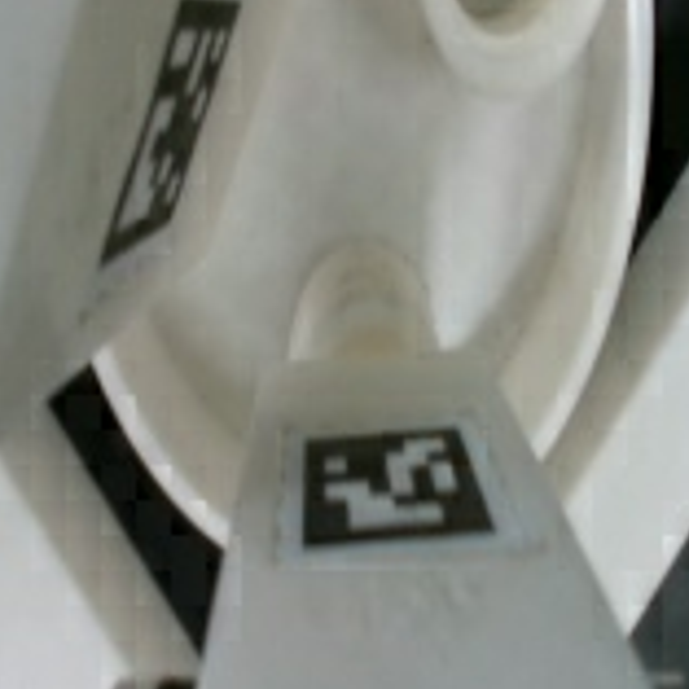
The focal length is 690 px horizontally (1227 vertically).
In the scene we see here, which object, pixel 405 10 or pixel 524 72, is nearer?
pixel 524 72

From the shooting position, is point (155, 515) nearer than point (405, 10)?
No

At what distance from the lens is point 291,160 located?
13.1cm

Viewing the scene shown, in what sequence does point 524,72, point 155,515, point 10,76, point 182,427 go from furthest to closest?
point 155,515 → point 182,427 → point 524,72 → point 10,76

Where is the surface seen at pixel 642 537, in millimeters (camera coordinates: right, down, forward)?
(60, 22, 139)

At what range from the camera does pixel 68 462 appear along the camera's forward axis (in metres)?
0.138

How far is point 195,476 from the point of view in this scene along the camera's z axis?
0.403 feet

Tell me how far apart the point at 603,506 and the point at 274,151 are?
0.249 ft

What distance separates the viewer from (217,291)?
133 mm

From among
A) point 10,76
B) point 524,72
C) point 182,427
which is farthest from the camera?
point 182,427

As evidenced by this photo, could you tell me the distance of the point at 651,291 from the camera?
15.0 cm

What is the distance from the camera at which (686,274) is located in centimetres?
14.2

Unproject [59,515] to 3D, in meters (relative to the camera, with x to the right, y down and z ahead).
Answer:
(-0.053, 0.018, 0.130)

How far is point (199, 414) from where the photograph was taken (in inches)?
5.14

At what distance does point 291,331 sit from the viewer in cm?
13.4

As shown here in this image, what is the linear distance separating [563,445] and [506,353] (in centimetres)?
1.8

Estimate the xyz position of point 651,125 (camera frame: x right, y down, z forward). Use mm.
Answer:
(73, -29, 164)

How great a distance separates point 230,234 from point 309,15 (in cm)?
2.7

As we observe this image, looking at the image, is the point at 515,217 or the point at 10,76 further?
the point at 515,217

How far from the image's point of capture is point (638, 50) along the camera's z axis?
0.112m

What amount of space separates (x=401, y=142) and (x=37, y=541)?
79 mm

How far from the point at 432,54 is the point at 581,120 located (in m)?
0.028

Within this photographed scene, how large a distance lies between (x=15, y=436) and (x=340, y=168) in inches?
2.65
